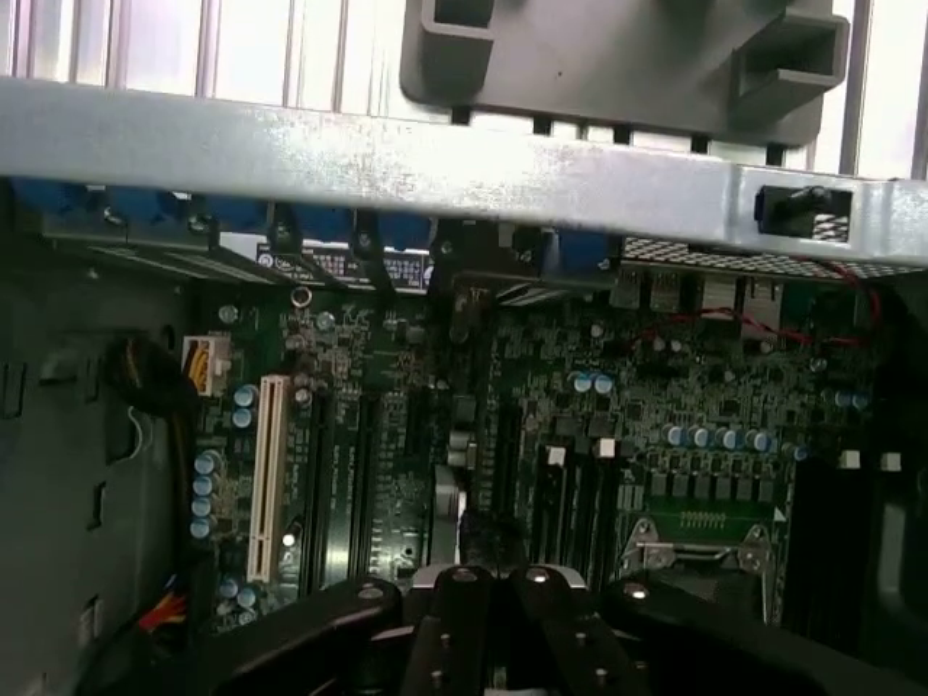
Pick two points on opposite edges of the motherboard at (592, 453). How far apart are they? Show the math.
Real span ~ 30.0 cm
Edges: (196, 459), (857, 450)
Span in pixels = sqrt((857 - 196)**2 + (459 - 450)**2) = 661 px
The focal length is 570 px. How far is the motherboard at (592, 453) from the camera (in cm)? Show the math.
Distance = focal length * real span / span in pixels = 570 * 30.0 / 661 = 25.9 cm
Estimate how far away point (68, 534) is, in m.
0.173
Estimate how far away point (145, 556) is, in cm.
22.3
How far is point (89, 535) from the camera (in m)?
0.185
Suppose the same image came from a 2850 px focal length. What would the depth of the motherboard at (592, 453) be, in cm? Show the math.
Distance = focal length * real span / span in pixels = 2850 * 30.0 / 661 = 129.3 cm
